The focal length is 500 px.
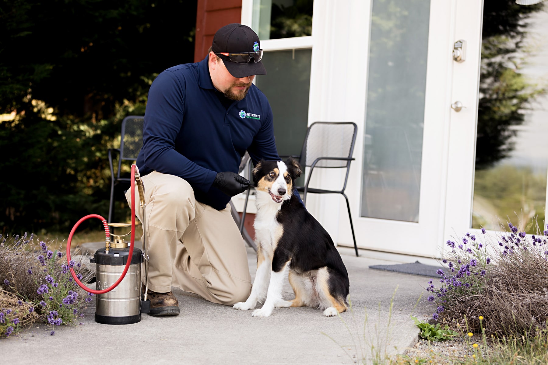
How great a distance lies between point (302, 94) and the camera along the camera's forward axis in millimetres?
4570

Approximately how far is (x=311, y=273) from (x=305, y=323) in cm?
31

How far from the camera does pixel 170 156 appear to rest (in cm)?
244

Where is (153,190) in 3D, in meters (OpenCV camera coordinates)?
(-0.59, 0.04, 2.46)

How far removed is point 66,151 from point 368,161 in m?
3.60

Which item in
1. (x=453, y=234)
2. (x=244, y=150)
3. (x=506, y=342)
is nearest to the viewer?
(x=506, y=342)

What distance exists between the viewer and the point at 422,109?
411 centimetres

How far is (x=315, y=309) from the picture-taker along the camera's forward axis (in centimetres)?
271

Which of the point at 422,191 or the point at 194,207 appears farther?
the point at 422,191

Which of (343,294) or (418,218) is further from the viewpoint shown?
(418,218)

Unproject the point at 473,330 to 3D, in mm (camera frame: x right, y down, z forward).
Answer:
(906, 675, 2271)

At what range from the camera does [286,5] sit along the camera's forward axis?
4.66m

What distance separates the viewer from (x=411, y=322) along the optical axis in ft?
7.71

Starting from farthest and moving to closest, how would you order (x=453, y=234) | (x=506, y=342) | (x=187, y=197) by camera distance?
(x=453, y=234)
(x=187, y=197)
(x=506, y=342)

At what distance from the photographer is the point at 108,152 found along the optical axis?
4852 mm

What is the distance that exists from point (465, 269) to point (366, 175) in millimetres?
2013

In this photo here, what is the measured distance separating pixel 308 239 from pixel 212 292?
0.59 meters

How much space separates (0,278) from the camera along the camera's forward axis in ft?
7.36

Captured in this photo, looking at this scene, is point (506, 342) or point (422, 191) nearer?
point (506, 342)

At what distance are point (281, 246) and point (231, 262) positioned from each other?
1.17 ft

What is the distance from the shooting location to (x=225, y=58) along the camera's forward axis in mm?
2535

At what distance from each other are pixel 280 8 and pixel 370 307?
310 centimetres

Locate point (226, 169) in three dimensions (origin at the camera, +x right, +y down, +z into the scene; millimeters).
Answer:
(-262, -71, 2742)
